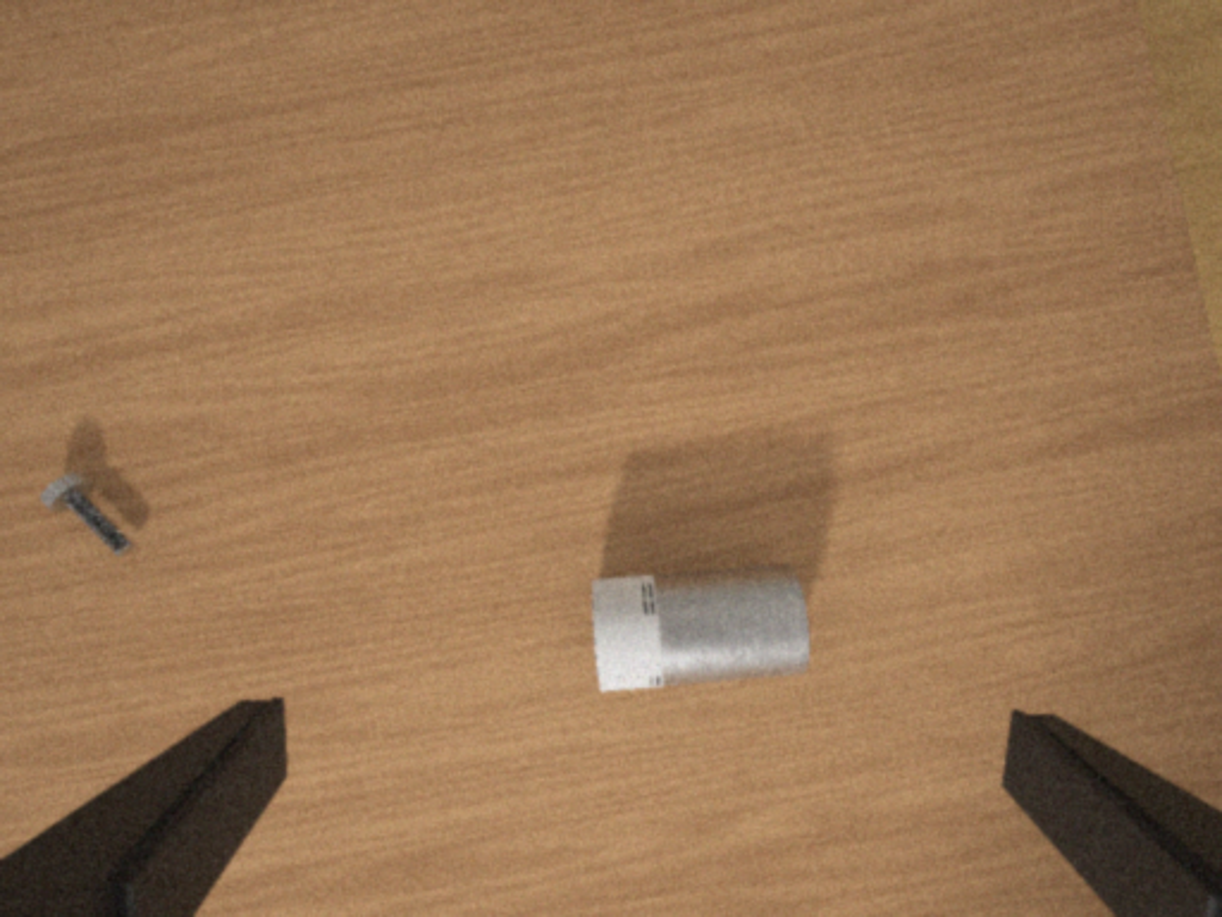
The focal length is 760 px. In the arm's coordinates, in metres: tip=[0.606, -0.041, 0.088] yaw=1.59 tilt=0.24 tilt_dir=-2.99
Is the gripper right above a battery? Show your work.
Battery: at (700, 626)
Spot straight below the gripper: (632, 621)
Offset right in the image ≈ 0.019 m
Offset up in the image ≈ 0.000 m
Image right, in the arm's axes = (cos(yaw), sin(yaw)) = (cos(1.59), sin(1.59)) = (-0.019, 1.000)
Image up, in the arm's axes = (-sin(yaw), cos(yaw)) = (-1.000, -0.019)
Move = offset right × image right + offset up × image up = 0.019 × (-0.019, 1.000) + 0.000 × (-1.000, -0.019) = (0.000, 0.019) m
Goal = tip + move = (0.606, -0.041) + (0.000, 0.019) = (0.606, -0.022) m
Distance to move = √(0.000² + 0.019²) = 0.019 m
Lined up (within 0.02 m)? 0.019 < 0.02, so yes
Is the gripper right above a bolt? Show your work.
Bolt: at (79, 502)
Spot straight below the gripper: (632, 621)
Offset right in the image ≈ -0.175 m
Offset up in the image ≈ 0.030 m
Image right, in the arm's axes = (cos(yaw), sin(yaw)) = (cos(1.59), sin(1.59)) = (-0.019, 1.000)
Image up, in the arm's axes = (-sin(yaw), cos(yaw)) = (-1.000, -0.019)
Move = offset right × image right + offset up × image up = -0.175 × (-0.019, 1.000) + 0.030 × (-1.000, -0.019) = (-0.027, -0.176) m
Goal = tip + move = (0.606, -0.041) + (-0.027, -0.176) = (0.579, -0.217) m
Distance to move = √((-0.027)² + (-0.176)²) = 0.178 m
Lined up (within 0.02 m)? 0.178 ≥ 0.02, so no
